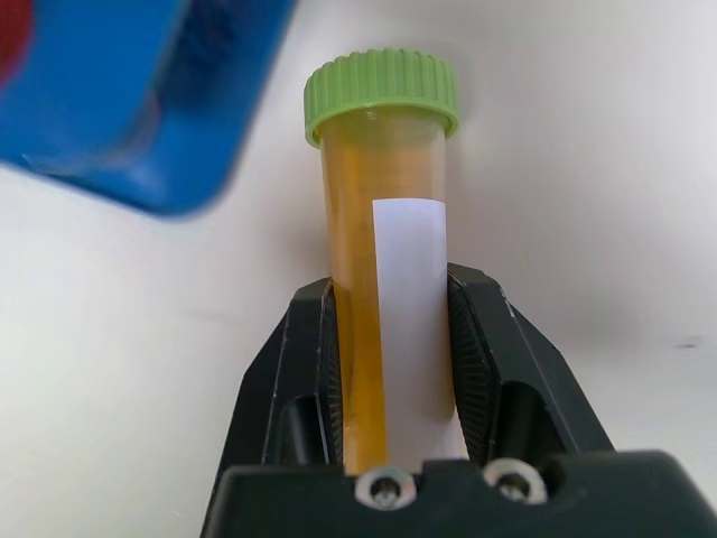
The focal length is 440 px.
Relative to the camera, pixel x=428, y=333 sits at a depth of 3.4 in.
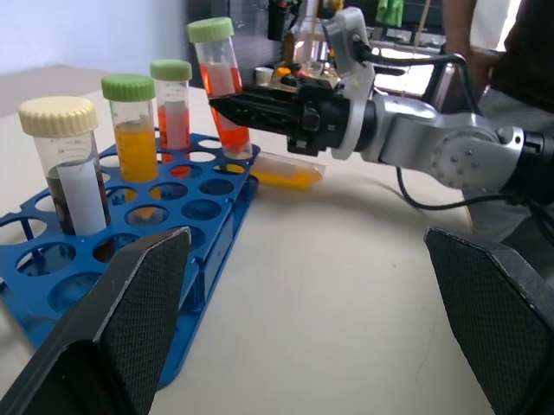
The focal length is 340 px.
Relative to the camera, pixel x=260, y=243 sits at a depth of 11.3 in.
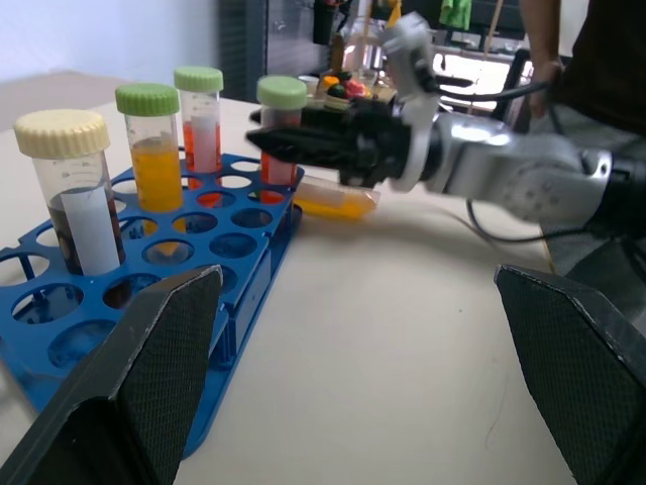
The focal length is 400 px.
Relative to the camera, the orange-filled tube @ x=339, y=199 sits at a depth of 14.4 in.
